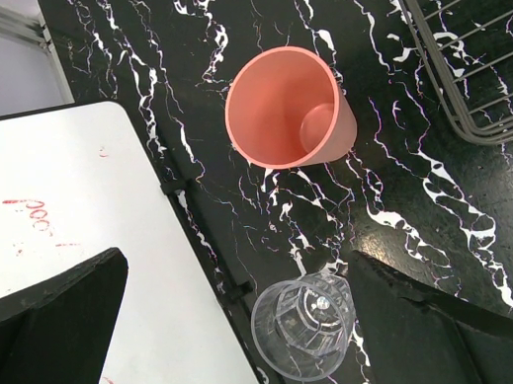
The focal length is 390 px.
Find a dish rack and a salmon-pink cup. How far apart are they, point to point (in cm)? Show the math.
Dish rack: at (481, 21), depth ≈ 32.2 cm
Salmon-pink cup: at (291, 117), depth ≈ 38.1 cm
Offset across the image ≈ 16.9 cm
Depth offset = 38.1 - 32.2 = 5.9 cm
Total distance = √(offset across the image² + depth offset²) = √(16.9² + 5.9²) = 17.9 cm
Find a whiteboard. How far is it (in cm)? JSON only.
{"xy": [34, 193], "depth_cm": 39.7}
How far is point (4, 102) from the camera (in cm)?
54.3
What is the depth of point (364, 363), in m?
0.38
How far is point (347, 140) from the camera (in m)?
0.34
